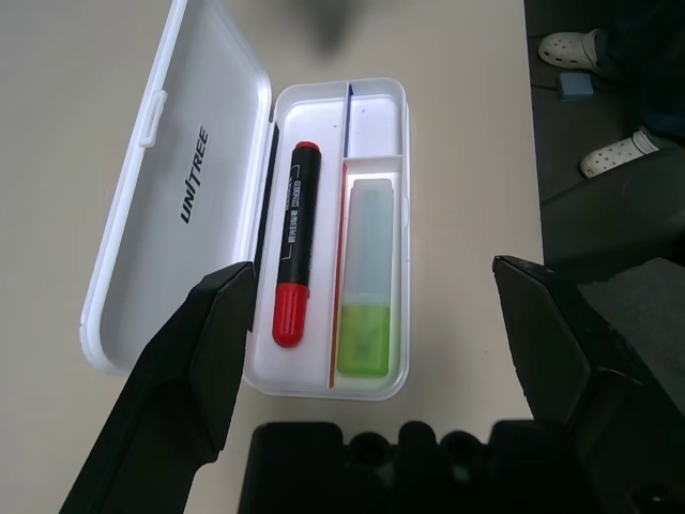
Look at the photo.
[request] Quick one: depth of the spot at 589,44? Round it. Don't use digits.
[reply] One hundred seven centimetres
[request] What's the depth of the spot at 661,34 in this frame? Round it. Don't use digits.
[reply] Ninety-one centimetres
[request] How far from the spot at 604,76 is the smooth lime-and-translucent highlighter seen at 366,289? Round it. Don't use digits.
[reply] One hundred nineteen centimetres
[request] The smooth lime-and-translucent highlighter seen at 366,289 is how far from the camera? Round it. Don't use digits.
[reply] Twenty-three centimetres
[request] How far from the camera would you say the cylindrical red-and-black marker seen at 295,242 is? Round it. Don't use digits.
[reply] Twenty-four centimetres
